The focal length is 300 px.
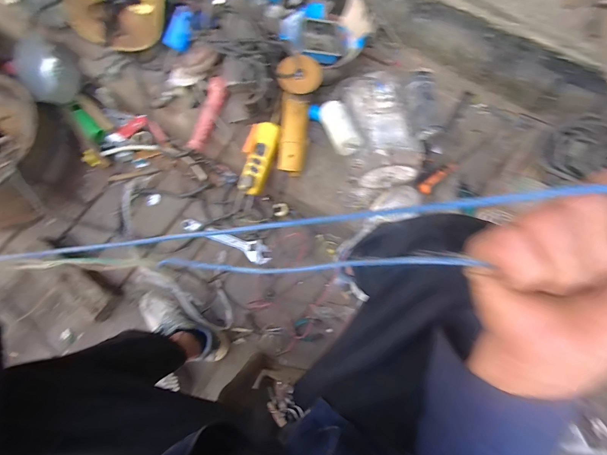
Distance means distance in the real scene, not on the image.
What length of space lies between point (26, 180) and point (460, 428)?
118.6cm

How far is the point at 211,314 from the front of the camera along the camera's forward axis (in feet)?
2.933

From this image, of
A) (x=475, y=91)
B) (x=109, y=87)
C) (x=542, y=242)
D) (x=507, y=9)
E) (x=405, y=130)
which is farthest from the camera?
(x=109, y=87)

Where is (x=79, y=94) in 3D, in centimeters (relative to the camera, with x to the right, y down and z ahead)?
(-69.6, -41.3, 99.0)

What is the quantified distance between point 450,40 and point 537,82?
24.3 cm

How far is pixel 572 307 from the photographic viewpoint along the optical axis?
0.487 ft

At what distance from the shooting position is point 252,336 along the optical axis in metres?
0.883

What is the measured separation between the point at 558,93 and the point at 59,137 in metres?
1.346

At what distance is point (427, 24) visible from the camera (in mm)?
794

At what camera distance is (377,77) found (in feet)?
2.177

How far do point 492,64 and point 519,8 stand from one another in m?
0.119

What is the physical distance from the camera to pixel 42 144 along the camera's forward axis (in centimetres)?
91.4

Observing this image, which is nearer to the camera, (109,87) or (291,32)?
(291,32)

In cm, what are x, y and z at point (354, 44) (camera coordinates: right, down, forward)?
(12.2, -43.1, 72.8)

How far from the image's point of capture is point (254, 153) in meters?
0.823

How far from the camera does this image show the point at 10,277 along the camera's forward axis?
3.197 feet

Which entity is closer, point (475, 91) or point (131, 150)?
point (475, 91)

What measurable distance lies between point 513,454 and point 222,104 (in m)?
0.895

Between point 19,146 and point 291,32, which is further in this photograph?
point 19,146

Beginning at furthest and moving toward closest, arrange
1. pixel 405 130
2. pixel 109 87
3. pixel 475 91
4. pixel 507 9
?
pixel 109 87, pixel 475 91, pixel 507 9, pixel 405 130

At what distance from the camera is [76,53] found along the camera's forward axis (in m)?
0.953

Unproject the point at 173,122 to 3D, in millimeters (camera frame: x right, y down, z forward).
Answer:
(-381, -307, 923)

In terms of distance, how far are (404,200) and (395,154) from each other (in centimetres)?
12.5
